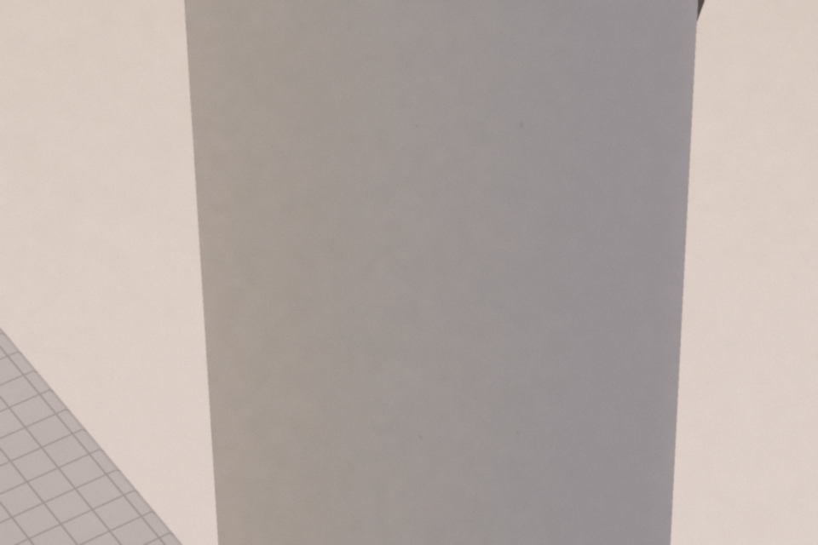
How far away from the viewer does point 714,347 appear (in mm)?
2470

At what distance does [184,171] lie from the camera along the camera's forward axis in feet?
8.735

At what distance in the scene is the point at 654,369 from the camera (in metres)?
0.460

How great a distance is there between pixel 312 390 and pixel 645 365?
2.10 inches

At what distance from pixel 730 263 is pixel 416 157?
2.158 meters

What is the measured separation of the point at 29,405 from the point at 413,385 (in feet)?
2.047

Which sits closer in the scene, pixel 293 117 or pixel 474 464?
pixel 293 117

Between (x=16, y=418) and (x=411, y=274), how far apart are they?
63.2 centimetres

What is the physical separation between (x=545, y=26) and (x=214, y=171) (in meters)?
0.063

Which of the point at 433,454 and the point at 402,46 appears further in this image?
the point at 433,454

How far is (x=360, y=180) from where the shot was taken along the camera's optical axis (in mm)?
419

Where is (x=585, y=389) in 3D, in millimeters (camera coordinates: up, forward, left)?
(-18, 446, -27)

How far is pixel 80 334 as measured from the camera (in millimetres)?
2494

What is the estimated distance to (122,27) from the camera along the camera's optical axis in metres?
2.835

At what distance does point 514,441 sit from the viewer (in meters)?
0.446

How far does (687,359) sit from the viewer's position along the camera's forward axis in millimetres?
2459

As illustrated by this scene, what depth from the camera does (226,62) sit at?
424 mm

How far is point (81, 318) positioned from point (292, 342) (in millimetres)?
2085

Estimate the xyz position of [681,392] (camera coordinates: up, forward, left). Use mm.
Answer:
(-101, 2429, -230)

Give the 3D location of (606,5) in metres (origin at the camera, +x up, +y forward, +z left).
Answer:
(0.038, 0.410, -0.028)
